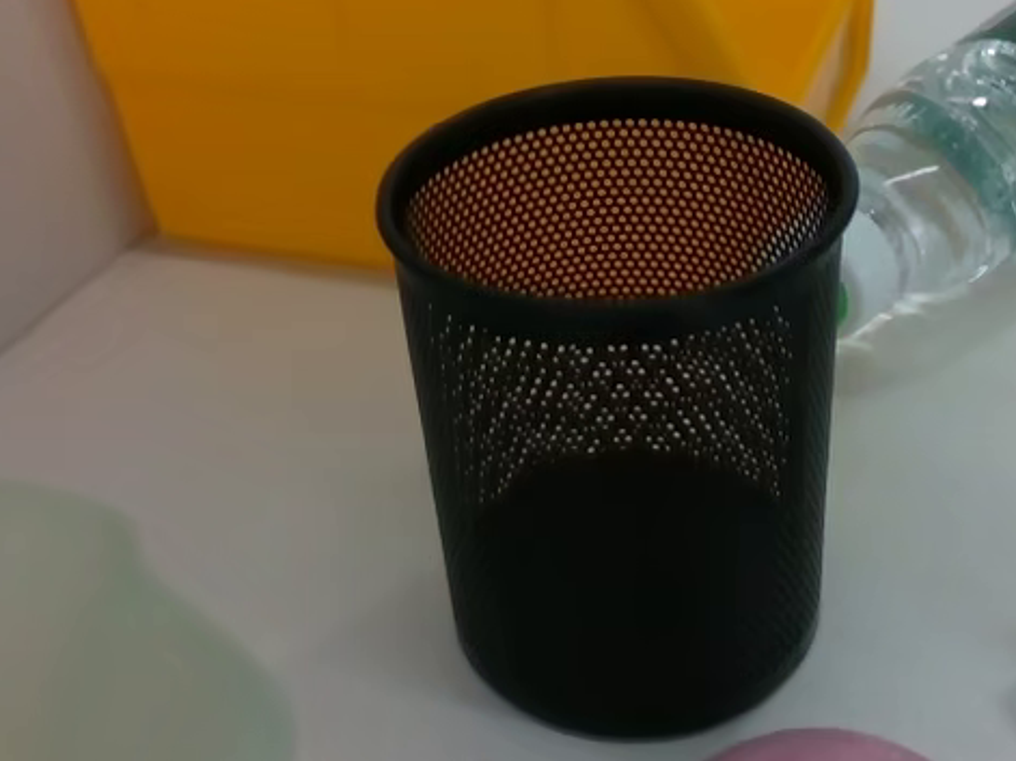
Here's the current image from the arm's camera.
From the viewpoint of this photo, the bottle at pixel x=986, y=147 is 34.0 centimeters away.
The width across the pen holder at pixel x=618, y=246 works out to 7.3 centimeters.
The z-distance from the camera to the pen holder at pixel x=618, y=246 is 26.6 centimeters.
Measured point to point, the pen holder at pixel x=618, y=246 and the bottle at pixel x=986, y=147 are 12.7 centimeters apart.
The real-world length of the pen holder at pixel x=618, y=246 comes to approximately 12.3 centimeters.
